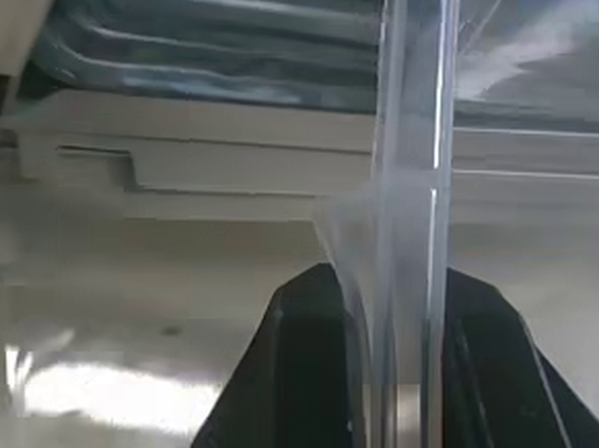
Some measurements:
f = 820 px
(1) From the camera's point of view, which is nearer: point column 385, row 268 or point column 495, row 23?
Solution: point column 385, row 268
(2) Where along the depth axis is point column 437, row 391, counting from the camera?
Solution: 7.7cm
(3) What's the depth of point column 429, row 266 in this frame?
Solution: 8.2cm
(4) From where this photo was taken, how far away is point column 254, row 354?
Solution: 7.4cm
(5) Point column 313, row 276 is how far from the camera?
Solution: 8.4cm
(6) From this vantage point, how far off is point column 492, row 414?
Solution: 6.7cm
